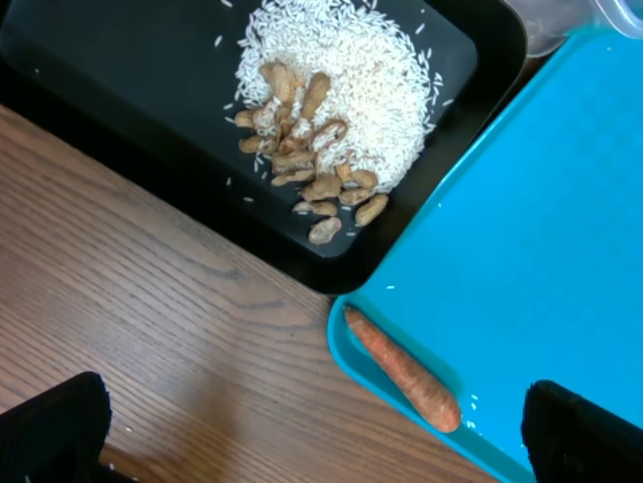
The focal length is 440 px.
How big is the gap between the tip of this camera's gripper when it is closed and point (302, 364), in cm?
24.0

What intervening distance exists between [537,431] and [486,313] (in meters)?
0.242

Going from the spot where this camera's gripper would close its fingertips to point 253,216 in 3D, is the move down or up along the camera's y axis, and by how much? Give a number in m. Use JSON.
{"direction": "up", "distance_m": 0.050}

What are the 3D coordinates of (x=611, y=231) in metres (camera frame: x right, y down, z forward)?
(0.204, -0.007, 0.304)

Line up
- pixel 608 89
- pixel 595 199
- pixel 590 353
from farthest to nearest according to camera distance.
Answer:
pixel 590 353 → pixel 595 199 → pixel 608 89

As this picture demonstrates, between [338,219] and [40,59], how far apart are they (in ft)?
0.668

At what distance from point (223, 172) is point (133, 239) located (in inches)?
3.09

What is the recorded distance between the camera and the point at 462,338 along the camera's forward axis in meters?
0.325

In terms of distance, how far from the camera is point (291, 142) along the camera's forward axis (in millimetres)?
262

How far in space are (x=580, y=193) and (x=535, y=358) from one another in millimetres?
129

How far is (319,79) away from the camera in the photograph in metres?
0.255

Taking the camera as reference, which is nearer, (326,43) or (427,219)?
(326,43)

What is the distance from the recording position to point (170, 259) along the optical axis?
298 mm

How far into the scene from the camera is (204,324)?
314 mm

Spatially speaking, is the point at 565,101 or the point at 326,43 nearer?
the point at 326,43

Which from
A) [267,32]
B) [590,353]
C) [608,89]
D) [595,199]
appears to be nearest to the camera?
[267,32]

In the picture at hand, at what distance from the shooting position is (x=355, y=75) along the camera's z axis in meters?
0.258

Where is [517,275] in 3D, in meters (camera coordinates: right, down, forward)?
(0.141, 0.024, 0.312)

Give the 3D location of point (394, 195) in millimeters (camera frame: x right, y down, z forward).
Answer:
(48, -30, 285)

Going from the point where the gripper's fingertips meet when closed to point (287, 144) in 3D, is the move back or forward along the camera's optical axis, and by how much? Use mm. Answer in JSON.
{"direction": "forward", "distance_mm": 167}

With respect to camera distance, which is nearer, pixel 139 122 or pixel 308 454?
pixel 139 122

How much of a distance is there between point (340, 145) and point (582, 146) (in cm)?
16.2

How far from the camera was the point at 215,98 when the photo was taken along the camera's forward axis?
0.265m

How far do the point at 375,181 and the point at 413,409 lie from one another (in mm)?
175

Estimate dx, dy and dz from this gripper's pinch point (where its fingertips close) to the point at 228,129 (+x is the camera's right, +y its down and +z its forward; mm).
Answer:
(-56, -104, 176)

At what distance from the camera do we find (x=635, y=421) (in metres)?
0.355

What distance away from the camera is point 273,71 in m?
0.252
